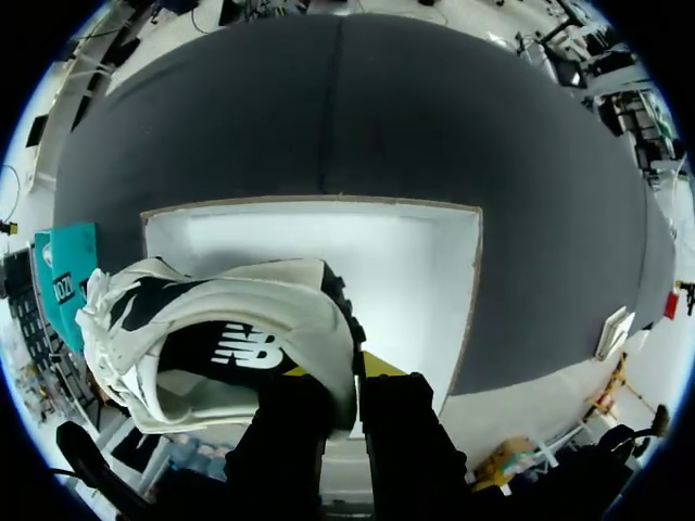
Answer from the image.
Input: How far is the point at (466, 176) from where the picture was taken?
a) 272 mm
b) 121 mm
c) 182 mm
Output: a)
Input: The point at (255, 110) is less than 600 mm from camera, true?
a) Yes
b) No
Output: a)
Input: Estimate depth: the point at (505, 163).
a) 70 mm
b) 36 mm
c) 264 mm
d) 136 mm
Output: c)
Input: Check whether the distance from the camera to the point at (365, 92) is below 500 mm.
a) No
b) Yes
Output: b)
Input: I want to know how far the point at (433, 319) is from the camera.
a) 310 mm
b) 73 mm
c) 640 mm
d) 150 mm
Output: a)
